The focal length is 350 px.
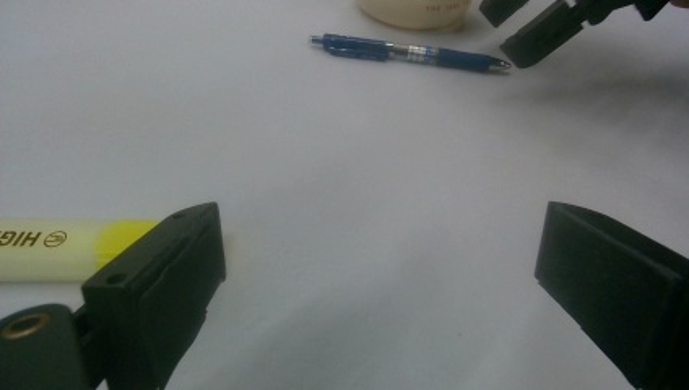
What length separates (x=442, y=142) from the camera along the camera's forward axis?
20.2 centimetres

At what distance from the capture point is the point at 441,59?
0.251 meters

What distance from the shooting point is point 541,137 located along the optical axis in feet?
0.689

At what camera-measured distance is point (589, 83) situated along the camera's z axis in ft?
0.836

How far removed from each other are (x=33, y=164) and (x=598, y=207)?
0.927 feet

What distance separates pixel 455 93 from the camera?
23.5 cm

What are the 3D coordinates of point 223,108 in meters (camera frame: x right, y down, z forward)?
(-0.072, -0.052, 0.210)

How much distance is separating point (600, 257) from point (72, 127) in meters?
0.240

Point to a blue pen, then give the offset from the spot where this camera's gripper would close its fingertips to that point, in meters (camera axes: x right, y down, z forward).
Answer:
[411,54], offset (0.039, -0.108, 0.140)

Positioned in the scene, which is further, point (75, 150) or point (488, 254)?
point (75, 150)

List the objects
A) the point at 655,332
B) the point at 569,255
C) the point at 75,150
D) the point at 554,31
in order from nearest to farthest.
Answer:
the point at 655,332 < the point at 569,255 < the point at 75,150 < the point at 554,31

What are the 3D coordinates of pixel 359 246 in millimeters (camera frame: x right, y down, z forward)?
(7, 22, 153)

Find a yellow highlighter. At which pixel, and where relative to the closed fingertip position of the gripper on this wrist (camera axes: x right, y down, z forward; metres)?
(72, 247), offset (-0.111, 0.013, 0.016)

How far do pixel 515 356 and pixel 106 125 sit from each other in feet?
0.744

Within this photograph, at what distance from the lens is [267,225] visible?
0.515ft

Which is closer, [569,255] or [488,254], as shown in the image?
[569,255]

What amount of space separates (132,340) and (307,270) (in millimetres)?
86

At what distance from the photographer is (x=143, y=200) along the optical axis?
0.161m

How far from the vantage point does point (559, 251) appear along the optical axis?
3.31 inches
